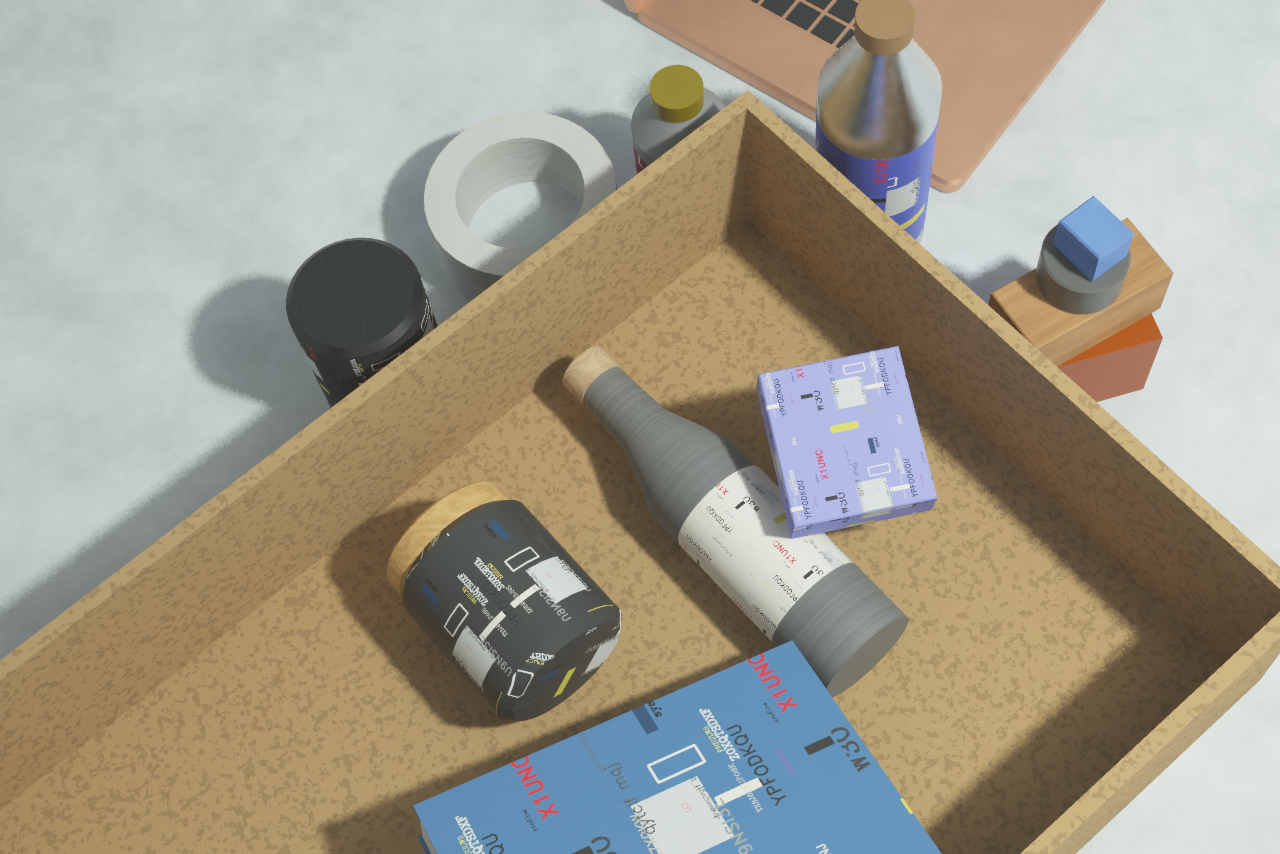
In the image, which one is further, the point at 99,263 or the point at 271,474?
the point at 99,263

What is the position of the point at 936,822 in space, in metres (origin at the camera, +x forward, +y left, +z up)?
(0.969, -0.153, -0.204)

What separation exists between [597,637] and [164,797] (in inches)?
9.85

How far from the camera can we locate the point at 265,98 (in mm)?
1199

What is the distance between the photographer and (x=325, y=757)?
100.6cm

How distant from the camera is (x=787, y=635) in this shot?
971 millimetres

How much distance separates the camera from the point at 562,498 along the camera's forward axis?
1062 mm

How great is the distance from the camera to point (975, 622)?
1014mm

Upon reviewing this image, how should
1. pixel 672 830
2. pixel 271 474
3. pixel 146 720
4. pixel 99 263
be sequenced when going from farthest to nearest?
pixel 99 263 → pixel 146 720 → pixel 271 474 → pixel 672 830

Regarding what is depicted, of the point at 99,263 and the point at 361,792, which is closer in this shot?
the point at 361,792

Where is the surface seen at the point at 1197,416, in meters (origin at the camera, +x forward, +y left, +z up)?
(1.060, -0.314, 0.006)

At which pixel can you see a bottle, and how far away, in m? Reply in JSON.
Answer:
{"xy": [882, 112], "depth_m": 0.979}

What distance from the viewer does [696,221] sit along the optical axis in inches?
42.59

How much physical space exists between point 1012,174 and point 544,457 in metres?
0.333

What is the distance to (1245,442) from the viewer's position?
105.2cm

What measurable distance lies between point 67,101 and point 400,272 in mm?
336

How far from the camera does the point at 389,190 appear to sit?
1162 mm

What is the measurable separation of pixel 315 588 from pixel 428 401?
128mm
